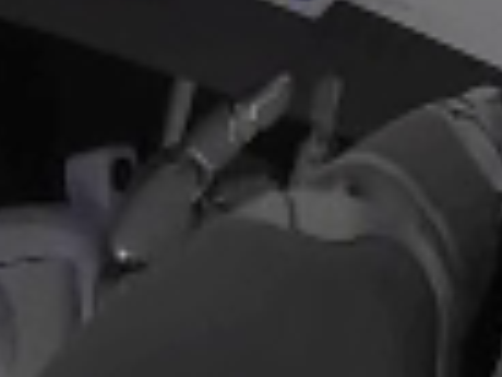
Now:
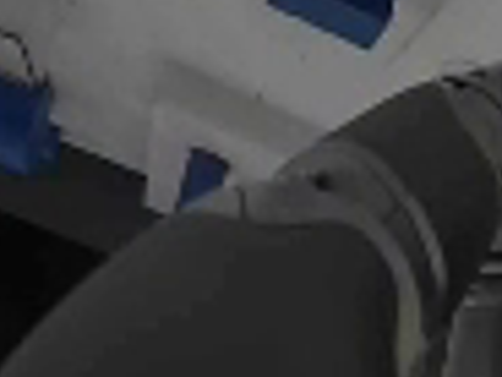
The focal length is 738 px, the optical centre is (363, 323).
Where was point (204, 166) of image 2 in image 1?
out of view
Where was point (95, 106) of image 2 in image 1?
out of view
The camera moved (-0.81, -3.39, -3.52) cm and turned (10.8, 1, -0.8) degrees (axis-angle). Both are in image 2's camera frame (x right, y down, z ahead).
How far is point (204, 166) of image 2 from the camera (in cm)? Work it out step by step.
Match in image 1: out of view, so can't triangulate
Depth by eye ≈ 26.2 cm
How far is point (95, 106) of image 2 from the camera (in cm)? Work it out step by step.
Match in image 1: out of view, so can't triangulate
Depth by eye ≈ 29.7 cm
